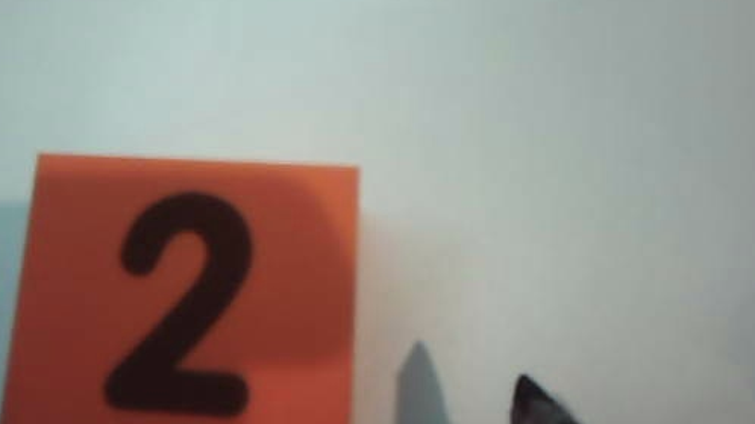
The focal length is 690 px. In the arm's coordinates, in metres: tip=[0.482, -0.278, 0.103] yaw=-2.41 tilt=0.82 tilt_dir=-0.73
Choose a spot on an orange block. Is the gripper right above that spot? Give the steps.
Orange block: pixel (181, 342)
Spot straight below the gripper: (241, 398)
Offset right in the image ≈ -0.009 m
Offset up in the image ≈ 0.007 m
Image right, in the arm's axes = (cos(yaw), sin(yaw)) = (cos(-2.41), sin(-2.41)) = (-0.744, -0.668)
Image up, in the arm's axes = (-sin(yaw), cos(yaw)) = (0.668, -0.744)
Move = offset right × image right + offset up × image up = -0.009 × (-0.744, -0.668) + 0.007 × (0.668, -0.744) = (0.011, 0.001) m
Goal = tip + move = (0.482, -0.278) + (0.011, 0.001) = (0.493, -0.277) m
Distance to move = √(0.011² + 0.001²) = 0.011 m
Lined up (within 0.02 m)? 0.011 < 0.02, so yes
